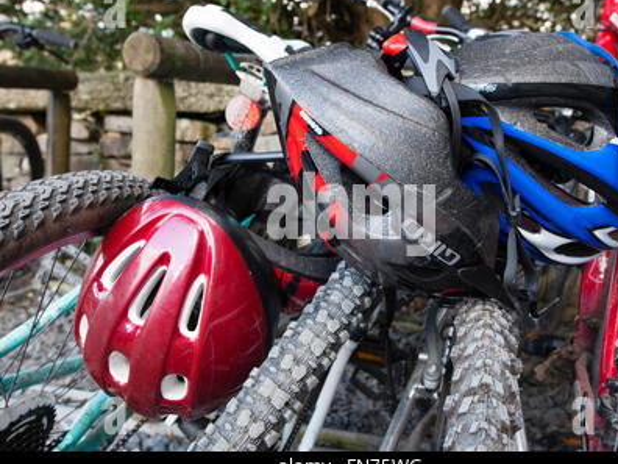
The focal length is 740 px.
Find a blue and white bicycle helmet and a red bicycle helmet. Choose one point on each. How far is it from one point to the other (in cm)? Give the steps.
Blue and white bicycle helmet: pixel (562, 139), depth ≈ 69.7 cm
Red bicycle helmet: pixel (175, 308), depth ≈ 76.1 cm
Gap across the image ≈ 41.6 cm
Depth gap = 76.1 - 69.7 = 6.4 cm
Total distance = sqrt(gap across the image^2 + depth gap^2) = sqrt(41.6^2 + 6.4^2) = 42.1 cm
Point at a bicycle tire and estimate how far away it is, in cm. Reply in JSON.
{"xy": [291, 369], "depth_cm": 70.5}
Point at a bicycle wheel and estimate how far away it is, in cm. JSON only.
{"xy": [484, 381], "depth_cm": 66.4}
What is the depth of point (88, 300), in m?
0.799
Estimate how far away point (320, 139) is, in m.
0.719
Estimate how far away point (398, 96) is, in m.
0.691
